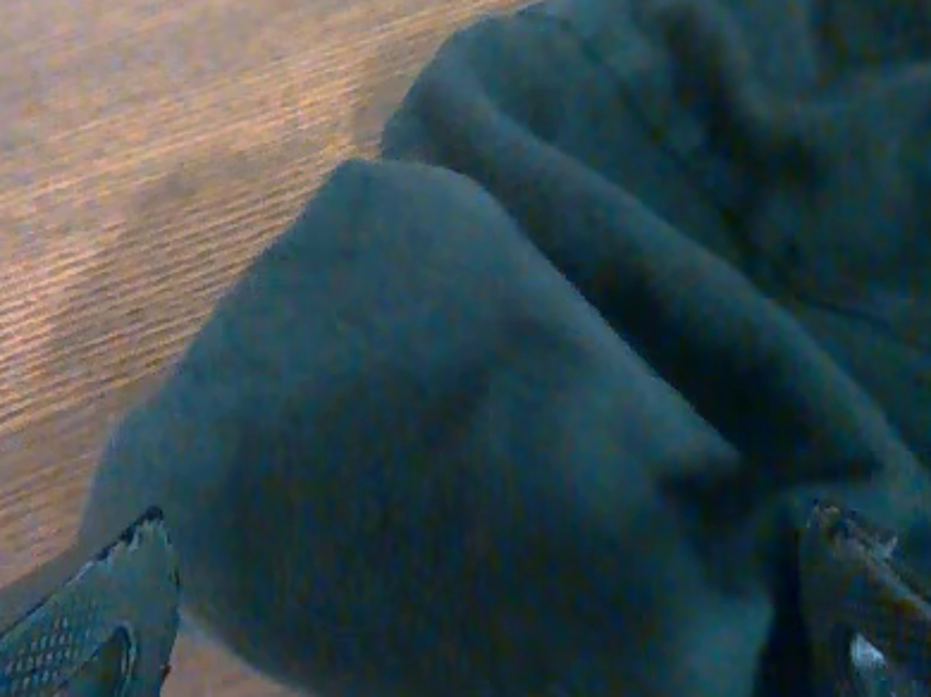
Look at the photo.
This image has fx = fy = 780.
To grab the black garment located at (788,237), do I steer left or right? Right, as far as I can tell.
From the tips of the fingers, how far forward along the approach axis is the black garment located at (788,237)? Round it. Estimated 7 cm.
